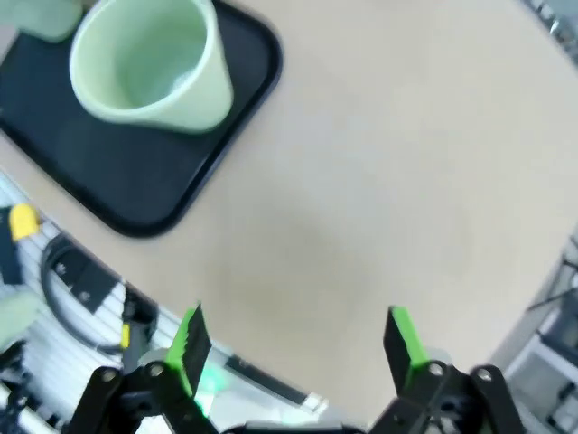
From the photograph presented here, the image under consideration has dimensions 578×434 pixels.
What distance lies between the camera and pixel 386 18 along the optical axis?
294 mm

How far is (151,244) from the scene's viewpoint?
320 millimetres

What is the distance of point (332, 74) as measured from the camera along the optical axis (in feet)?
0.99

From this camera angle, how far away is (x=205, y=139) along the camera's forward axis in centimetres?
30.2

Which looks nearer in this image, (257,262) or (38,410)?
(257,262)

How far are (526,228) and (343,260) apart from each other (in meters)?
0.24

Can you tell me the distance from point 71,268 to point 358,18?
1.777ft

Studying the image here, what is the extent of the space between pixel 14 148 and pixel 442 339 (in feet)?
1.88

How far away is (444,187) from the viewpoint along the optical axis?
328 mm

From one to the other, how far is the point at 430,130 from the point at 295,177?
0.15 metres

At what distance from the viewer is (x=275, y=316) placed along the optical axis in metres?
0.34

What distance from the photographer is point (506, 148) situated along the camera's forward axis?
0.32 meters

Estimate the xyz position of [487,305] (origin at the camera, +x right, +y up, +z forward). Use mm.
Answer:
(243, -99, 357)

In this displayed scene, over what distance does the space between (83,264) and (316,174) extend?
15.65 inches

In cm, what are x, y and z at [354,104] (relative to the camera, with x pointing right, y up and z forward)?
(6.0, 12.1, 30.9)

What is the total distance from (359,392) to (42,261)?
21.16 inches

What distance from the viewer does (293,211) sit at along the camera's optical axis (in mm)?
324

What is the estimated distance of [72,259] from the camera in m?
0.45

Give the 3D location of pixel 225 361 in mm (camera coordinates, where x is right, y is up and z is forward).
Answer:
(-112, -219, 494)

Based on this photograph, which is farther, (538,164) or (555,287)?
(555,287)

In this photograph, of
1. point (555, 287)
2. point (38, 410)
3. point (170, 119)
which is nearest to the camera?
point (170, 119)

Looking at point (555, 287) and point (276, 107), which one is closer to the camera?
point (276, 107)

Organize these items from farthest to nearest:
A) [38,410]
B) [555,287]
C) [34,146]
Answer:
[555,287], [38,410], [34,146]
